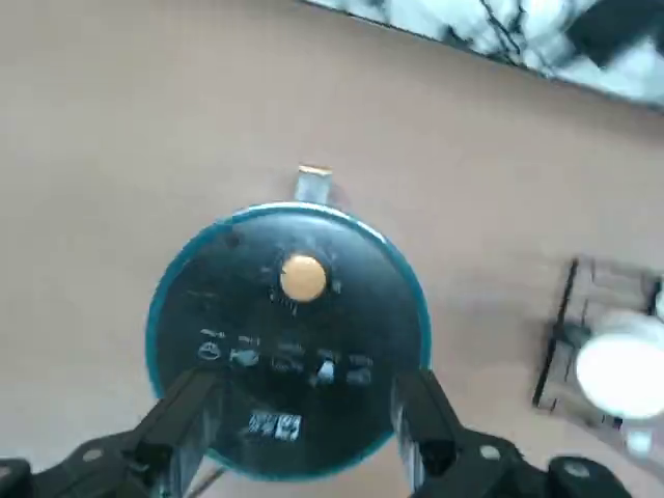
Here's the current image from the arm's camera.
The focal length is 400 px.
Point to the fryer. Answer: (292, 332)
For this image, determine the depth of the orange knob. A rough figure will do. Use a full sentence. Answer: The orange knob lies at roughly 269 millimeters from the camera.
